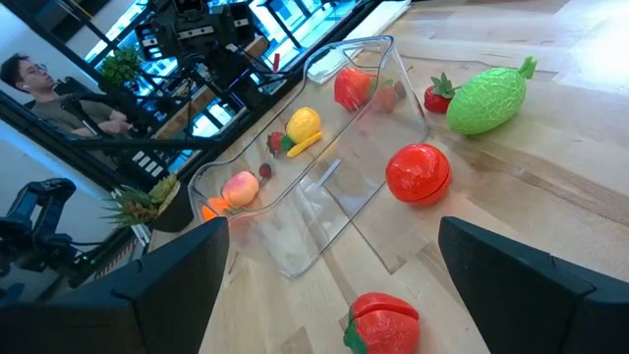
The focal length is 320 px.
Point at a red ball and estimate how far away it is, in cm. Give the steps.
Pixel: (418, 167)
Edge pixels: (386, 174), (450, 174)
Apparent span = 450 - 386 = 64 px
True span: about 5.2 cm
Distance from the camera = focal length * true span / apparent span = 320 * 5.2 / 64 = 26.0 cm
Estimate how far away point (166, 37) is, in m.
0.491
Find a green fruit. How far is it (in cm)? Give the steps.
Pixel: (487, 99)
Edge pixels: (482, 73), (506, 120)
Apparent span = sqrt((506 - 482)^2 + (120 - 73)^2) = 53 px
True span: about 4.6 cm
Distance from the camera = focal length * true span / apparent span = 320 * 4.6 / 53 = 27.8 cm
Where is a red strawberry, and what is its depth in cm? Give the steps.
Pixel: (439, 92)
Edge pixels: (432, 111), (446, 76)
Apparent span = sqrt((446 - 432)^2 + (111 - 76)^2) = 38 px
True span: about 3.8 cm
Distance from the camera = focal length * true span / apparent span = 320 * 3.8 / 38 = 32.0 cm
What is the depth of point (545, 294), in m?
0.067
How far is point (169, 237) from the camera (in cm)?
61.6
